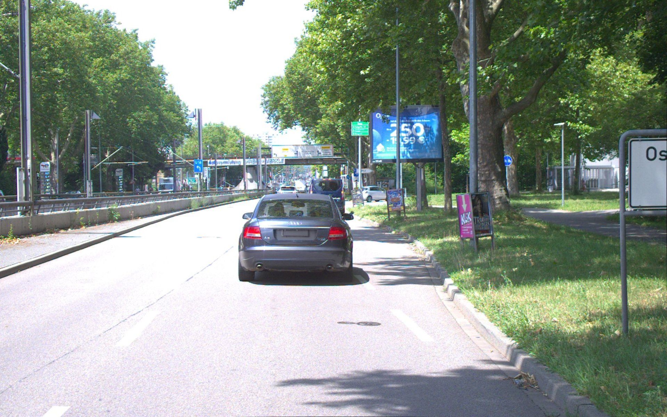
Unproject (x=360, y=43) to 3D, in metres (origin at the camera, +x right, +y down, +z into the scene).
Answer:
(1.23, -6.72, 50.03)

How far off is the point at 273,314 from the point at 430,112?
44.9 metres

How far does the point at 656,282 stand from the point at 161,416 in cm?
933

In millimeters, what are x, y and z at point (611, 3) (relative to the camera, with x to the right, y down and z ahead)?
(6890, -4900, 29254)

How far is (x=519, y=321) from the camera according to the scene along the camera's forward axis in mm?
11722

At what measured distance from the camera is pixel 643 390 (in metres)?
8.21

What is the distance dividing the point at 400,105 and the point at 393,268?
31744 mm

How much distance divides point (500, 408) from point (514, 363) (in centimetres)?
229

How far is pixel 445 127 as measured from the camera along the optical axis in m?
58.7

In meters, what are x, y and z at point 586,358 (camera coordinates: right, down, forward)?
(2.08, 1.25, 9.70)

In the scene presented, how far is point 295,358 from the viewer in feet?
35.9

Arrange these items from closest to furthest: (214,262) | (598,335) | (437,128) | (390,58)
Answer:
(598,335) < (214,262) < (390,58) < (437,128)

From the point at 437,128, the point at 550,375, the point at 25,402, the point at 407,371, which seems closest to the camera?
the point at 25,402

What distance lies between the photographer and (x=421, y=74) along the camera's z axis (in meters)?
56.2

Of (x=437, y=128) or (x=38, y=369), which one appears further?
(x=437, y=128)

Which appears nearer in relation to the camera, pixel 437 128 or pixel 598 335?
pixel 598 335

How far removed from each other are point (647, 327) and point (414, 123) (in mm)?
47985

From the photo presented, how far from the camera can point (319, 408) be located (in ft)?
27.6

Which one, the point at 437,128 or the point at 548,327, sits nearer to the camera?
the point at 548,327

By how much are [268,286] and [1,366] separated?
8520 mm

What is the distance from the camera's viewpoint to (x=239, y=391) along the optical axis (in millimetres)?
9124

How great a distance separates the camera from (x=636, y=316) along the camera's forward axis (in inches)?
483

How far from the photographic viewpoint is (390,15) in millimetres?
43948
